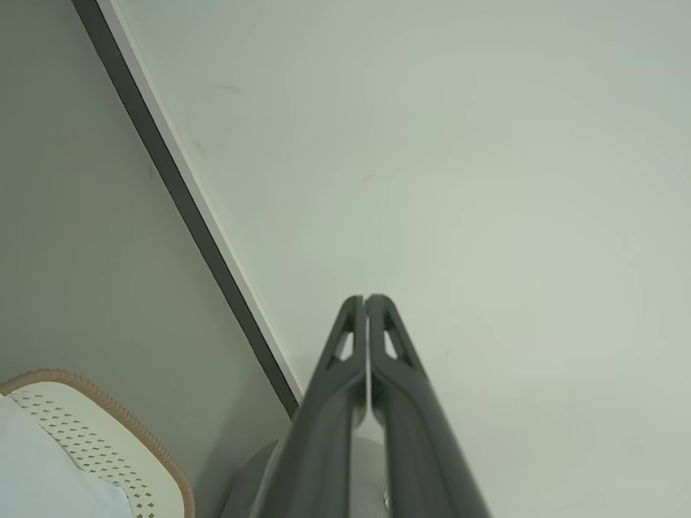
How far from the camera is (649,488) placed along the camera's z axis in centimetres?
97.1

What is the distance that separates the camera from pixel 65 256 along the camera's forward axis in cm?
54.4

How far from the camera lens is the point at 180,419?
67.9cm

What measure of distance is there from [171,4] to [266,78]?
0.18 metres

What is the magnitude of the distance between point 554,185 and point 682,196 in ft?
0.71

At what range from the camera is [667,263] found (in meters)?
0.70

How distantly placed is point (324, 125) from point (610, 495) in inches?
46.78

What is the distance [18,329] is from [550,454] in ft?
3.64

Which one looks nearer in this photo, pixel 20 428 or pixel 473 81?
pixel 20 428

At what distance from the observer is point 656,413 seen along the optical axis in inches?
33.57

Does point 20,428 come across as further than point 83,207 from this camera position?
No

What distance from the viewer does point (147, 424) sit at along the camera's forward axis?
611 mm

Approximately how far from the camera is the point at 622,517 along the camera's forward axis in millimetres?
1035

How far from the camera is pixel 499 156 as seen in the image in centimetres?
66.4

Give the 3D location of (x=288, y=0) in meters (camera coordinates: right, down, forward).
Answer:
(-0.085, -0.387, 0.605)

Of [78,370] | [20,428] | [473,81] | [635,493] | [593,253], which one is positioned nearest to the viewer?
[20,428]

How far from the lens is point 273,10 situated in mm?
614

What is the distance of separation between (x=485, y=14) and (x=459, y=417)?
0.83 m

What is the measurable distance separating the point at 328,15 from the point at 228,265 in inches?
19.18

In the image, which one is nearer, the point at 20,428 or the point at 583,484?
the point at 20,428

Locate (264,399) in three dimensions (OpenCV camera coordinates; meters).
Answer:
(-0.190, 0.333, 0.933)

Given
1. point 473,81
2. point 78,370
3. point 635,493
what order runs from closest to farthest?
1. point 78,370
2. point 473,81
3. point 635,493

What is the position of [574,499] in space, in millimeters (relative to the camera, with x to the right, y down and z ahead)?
(631, 662, 1025)
